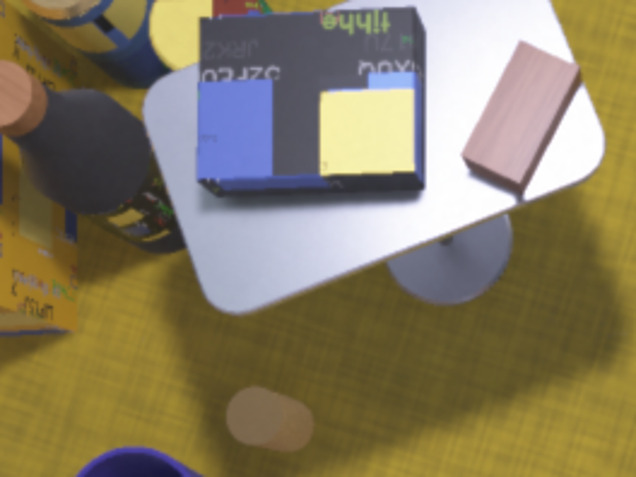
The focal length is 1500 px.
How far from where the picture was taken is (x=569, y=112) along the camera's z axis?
60.2cm

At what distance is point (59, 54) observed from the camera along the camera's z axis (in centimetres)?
90.1

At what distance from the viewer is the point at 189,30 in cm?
76.8

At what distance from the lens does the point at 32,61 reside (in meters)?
0.86

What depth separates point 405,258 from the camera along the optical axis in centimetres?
85.5

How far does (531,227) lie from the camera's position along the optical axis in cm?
85.1

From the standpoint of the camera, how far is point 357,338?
860 millimetres

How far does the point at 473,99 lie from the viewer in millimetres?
612
